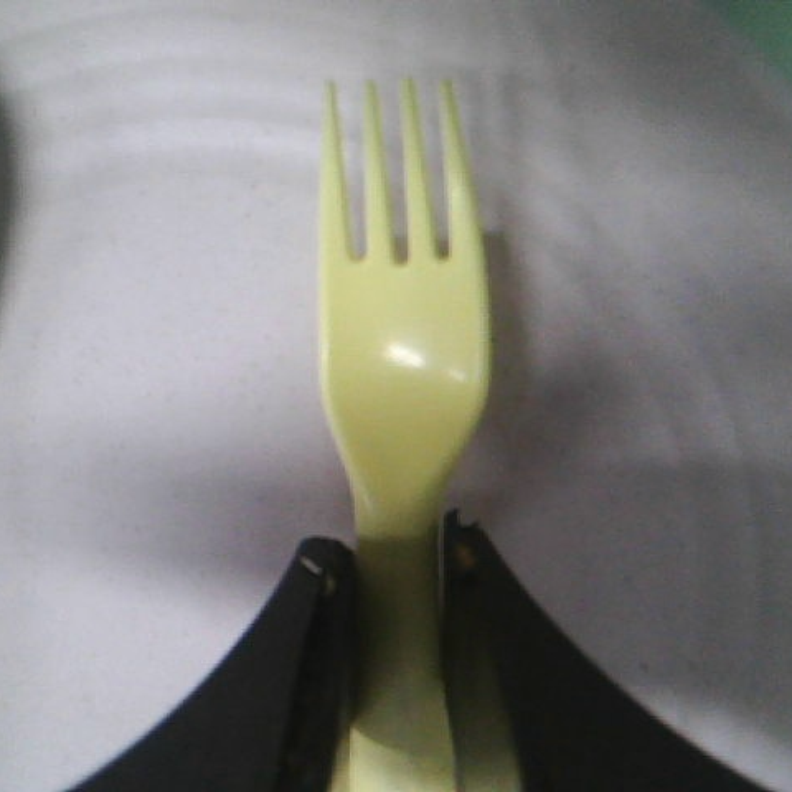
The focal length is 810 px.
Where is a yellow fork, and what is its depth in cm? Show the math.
Pixel: (403, 320)
Edges: (334, 436), (469, 436)
Size in pixels = 469 - 334 = 135 px
Physical size: about 2.0 cm
Distance from the camera = focal length * physical size / size in pixels = 810 * 2.0 / 135 = 12.0 cm
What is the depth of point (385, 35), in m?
0.122
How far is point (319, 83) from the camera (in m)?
0.123
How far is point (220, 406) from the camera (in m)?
0.137
